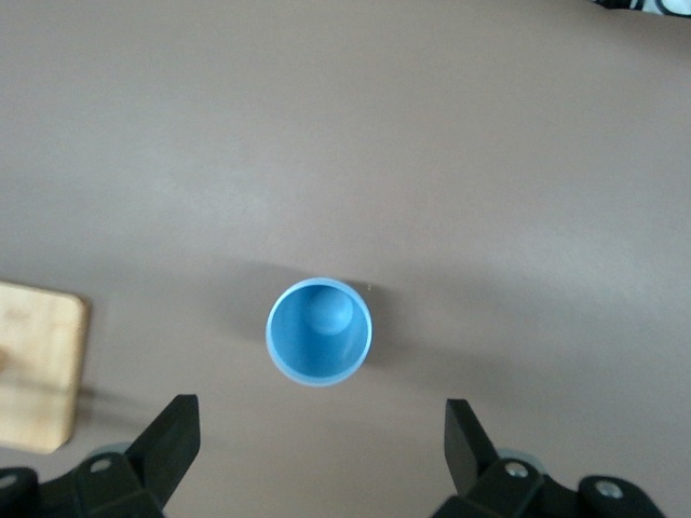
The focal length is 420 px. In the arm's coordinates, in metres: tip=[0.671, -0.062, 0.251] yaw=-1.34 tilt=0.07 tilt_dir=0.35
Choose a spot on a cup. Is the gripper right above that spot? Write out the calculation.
Cup: pixel (320, 321)
Going straight down, the gripper lands at: (341, 322)
Offset right in the picture: about -0.021 m
Offset up in the picture: about 0.002 m
Picture right, in the arm's axes = (cos(yaw), sin(yaw)) = (cos(-1.34), sin(-1.34)) = (0.229, -0.973)
Picture up, in the arm's axes = (-sin(yaw), cos(yaw)) = (0.973, 0.229)
Move = offset right * picture right + offset up * picture up = -0.021 * (0.229, -0.973) + 0.002 * (0.973, 0.229) = (-0.003, 0.021) m
Goal = tip + move = (0.671, -0.062) + (-0.003, 0.021) = (0.668, -0.041) m
Distance to move = sqrt((-0.003)^2 + 0.021^2) = 0.021 m
Lined up (within 0.02 m)? 0.021 >= 0.02, so no
